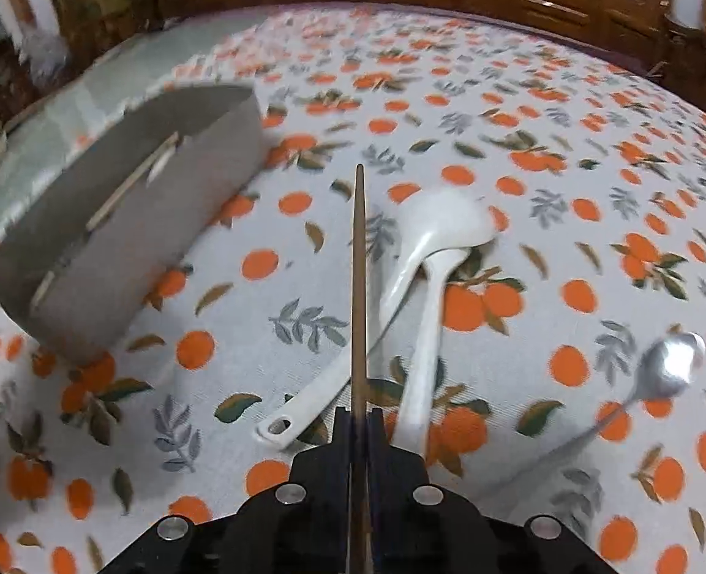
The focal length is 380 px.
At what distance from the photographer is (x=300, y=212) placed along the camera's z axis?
0.221 m

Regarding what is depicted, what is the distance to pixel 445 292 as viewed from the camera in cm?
17.9

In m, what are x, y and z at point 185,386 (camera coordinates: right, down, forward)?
(-0.079, 0.045, 0.161)

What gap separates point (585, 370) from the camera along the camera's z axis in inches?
5.80

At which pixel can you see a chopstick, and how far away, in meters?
(358, 294), 0.149 meters

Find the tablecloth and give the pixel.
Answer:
(574,208)

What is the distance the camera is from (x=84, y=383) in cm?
16.6

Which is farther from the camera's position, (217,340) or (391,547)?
(217,340)

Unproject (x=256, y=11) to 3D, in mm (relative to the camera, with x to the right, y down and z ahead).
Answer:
(-371, -1081, 1141)

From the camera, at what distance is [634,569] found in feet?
0.294

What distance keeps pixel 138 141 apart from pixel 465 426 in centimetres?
31.3

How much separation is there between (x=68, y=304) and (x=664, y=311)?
0.314 metres

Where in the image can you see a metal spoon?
(660, 371)

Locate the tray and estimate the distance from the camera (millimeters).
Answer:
(139, 233), 175 millimeters

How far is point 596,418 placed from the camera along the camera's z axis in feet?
0.438

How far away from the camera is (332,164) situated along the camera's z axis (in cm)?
24.7

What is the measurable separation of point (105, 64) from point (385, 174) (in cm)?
92.2

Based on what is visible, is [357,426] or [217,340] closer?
[357,426]

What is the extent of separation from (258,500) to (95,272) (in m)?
0.147

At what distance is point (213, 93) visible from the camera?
9.87 inches

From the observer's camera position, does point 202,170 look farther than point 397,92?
No
